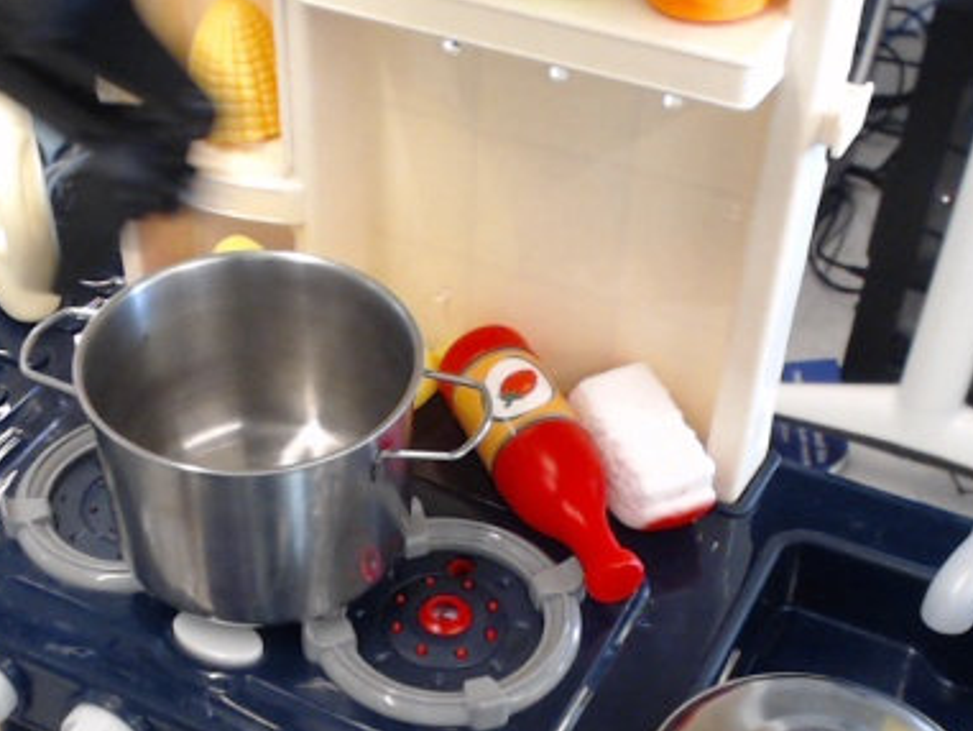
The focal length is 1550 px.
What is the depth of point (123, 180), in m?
0.321
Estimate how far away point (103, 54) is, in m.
0.311
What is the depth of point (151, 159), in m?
0.321
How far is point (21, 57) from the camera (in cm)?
32.8
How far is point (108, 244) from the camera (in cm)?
33.8
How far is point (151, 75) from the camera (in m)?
0.312
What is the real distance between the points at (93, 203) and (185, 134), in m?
0.026
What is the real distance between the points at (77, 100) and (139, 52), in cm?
2.1
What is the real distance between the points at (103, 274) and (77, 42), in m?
0.054
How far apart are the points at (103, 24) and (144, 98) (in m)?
0.019
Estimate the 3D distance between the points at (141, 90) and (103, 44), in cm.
1.3
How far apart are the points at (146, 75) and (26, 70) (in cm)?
3.2
